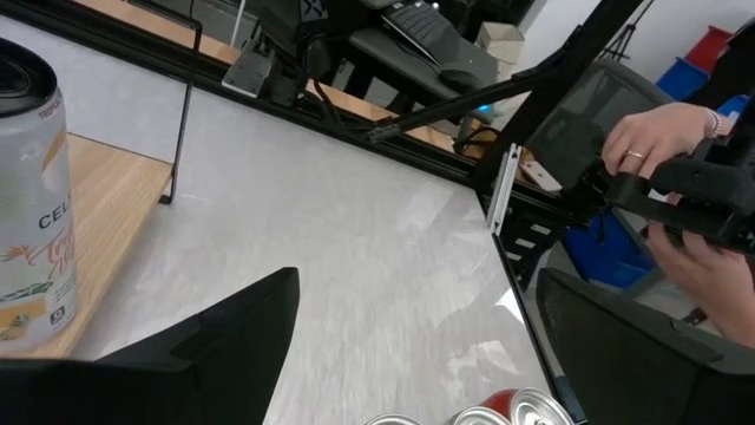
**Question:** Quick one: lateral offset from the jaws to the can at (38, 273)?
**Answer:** left 17.0 cm

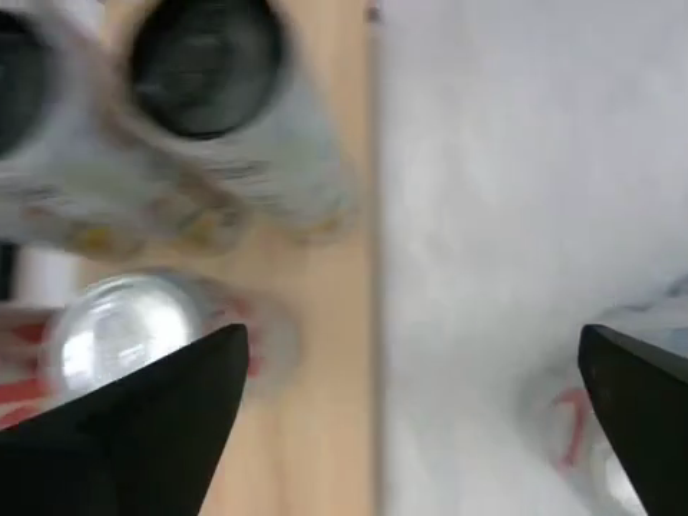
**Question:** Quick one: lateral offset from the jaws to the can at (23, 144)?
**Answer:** left 11.8 cm

